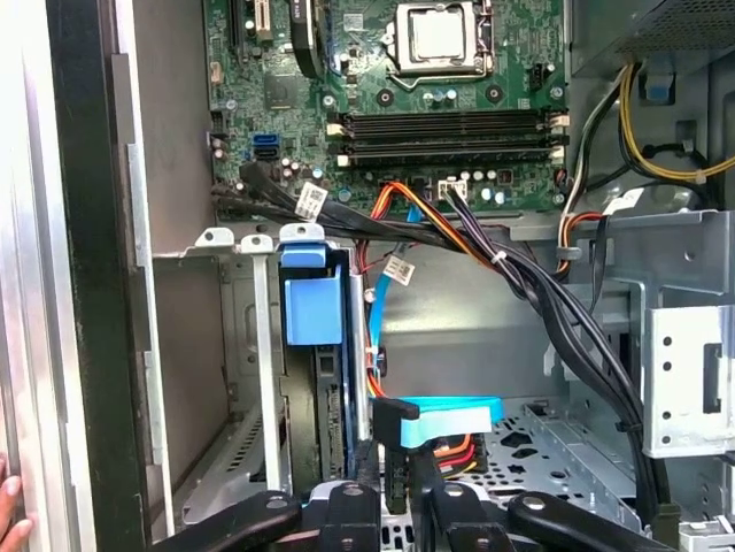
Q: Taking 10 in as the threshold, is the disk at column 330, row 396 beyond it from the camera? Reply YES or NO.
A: NO
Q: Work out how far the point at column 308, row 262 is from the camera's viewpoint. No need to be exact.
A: Roughly 7 in from the viewpoint.
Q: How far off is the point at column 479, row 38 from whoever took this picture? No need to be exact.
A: 12 in from the camera.
